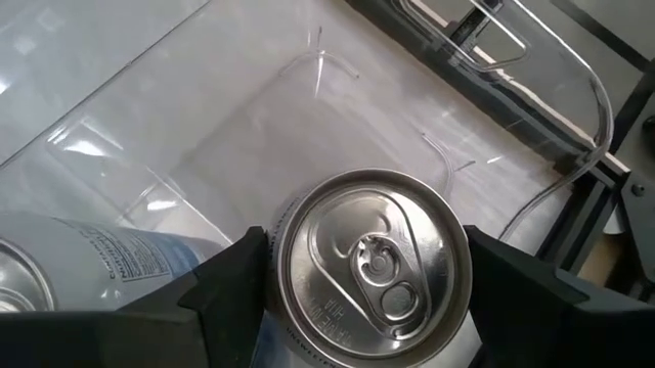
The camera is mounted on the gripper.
Input: Give me the range from the camera to the point at column 266, row 99.
A) 8.4 cm
B) 5.2 cm
C) 13.8 cm
D) 22.6 cm
Output: D
Input: Which is farther from the spot the photo was taken from, the point at column 170, row 124 or the silver-topped can located at column 370, row 268?
A) the point at column 170, row 124
B) the silver-topped can located at column 370, row 268
Output: A
Input: What's the camera depth reading for the point at column 508, row 207?
A) 23.7 cm
B) 34.8 cm
Output: A
